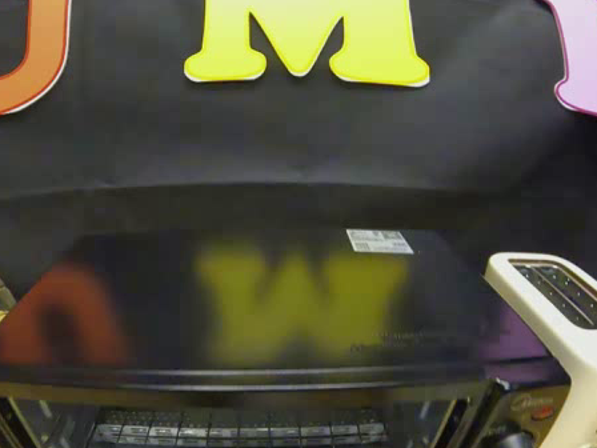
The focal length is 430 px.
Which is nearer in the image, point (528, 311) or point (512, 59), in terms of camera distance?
point (528, 311)

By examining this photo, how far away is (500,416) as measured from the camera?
0.173m

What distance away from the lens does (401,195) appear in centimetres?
60.5

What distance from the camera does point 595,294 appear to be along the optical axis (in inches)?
13.47

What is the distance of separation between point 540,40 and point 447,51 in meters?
0.173

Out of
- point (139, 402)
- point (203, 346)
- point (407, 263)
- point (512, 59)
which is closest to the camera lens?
point (139, 402)

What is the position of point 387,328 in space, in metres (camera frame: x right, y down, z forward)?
(0.046, 0.059, 0.210)

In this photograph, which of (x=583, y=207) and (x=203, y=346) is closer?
(x=203, y=346)

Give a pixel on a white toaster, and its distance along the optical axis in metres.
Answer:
(572, 358), 0.254 metres

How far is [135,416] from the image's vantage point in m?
0.289

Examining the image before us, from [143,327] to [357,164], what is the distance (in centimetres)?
45.2

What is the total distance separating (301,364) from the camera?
17.7cm

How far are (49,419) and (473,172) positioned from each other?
2.018 feet

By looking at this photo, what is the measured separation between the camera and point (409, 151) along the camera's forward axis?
591 millimetres

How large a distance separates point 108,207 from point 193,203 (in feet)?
0.414

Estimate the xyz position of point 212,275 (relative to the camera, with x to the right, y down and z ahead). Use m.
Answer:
(-0.054, 0.036, 0.264)

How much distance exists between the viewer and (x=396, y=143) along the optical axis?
0.588 m

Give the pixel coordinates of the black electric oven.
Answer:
[239,304]

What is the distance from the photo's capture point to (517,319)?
8.85 inches
